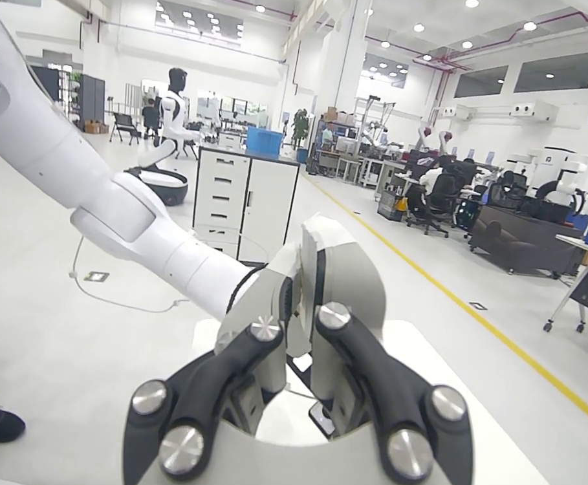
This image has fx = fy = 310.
**Question:** Quick one: depth of the surface at column 303, row 129 (m)? Just the number.
**Answer:** 6.77

**Question:** Report the depth value at the surface at column 557, row 255. In m, please. Just the number.
**Answer:** 3.53

**Question:** How far is the surface at column 303, row 129 located from the surface at column 156, row 55 (m)? Just the number.
**Answer:** 3.61

**Question:** Give me the depth of the surface at column 480, row 90. In m, please. Just the number.
**Answer:** 6.79

